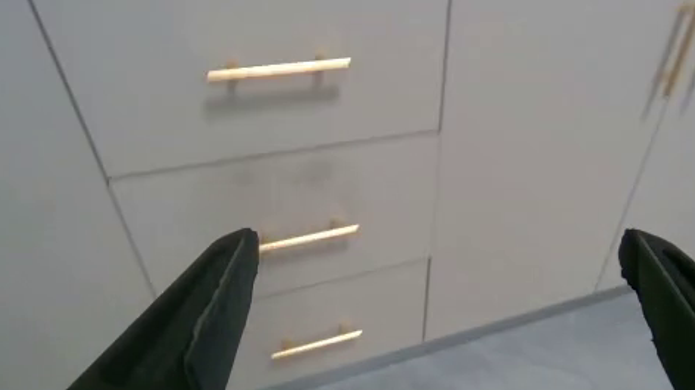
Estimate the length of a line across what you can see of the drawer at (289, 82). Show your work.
Real size ≈ 39.3 cm
Opposite edges: (69, 82), (441, 82)
Apparent size = 441 - 69 = 372 px
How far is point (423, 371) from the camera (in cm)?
100.2
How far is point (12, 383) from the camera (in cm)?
62.8
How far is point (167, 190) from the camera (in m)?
0.549
